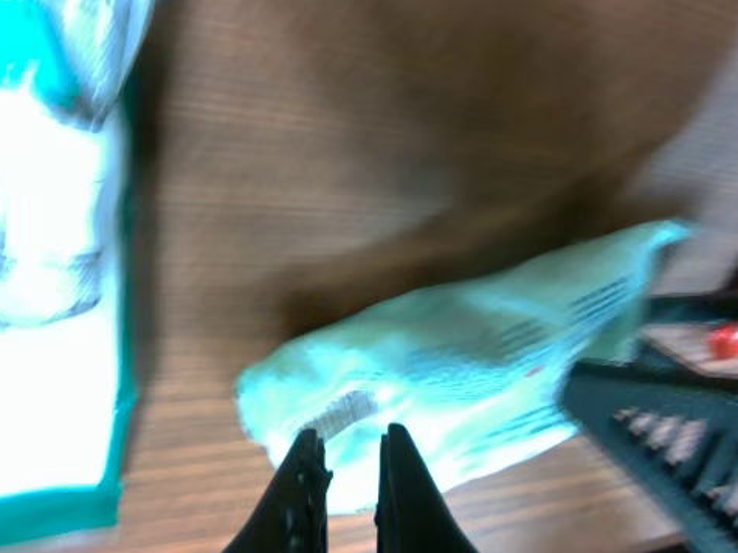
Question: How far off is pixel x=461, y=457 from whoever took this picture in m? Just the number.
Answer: 0.150

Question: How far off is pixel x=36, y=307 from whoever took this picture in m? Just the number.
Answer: 0.097

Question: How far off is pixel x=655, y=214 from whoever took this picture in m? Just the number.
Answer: 0.169

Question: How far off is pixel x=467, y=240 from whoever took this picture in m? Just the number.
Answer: 0.147

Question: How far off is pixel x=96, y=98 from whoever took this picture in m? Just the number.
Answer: 0.081

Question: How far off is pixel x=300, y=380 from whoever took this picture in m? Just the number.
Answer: 0.124

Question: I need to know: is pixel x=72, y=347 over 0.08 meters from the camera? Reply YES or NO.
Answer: YES

